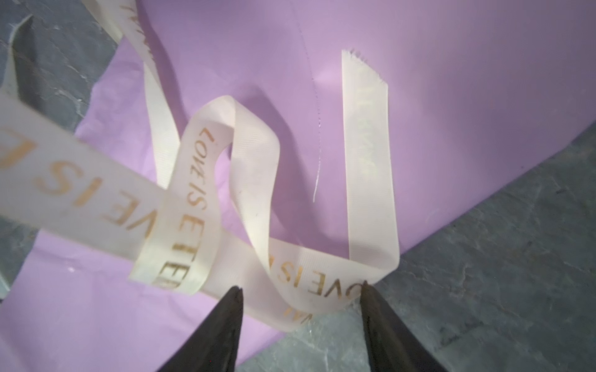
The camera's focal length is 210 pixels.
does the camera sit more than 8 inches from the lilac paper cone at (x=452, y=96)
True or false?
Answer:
false
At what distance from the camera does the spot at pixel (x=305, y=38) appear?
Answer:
4.9 inches
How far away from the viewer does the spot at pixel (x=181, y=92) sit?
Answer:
5.3 inches
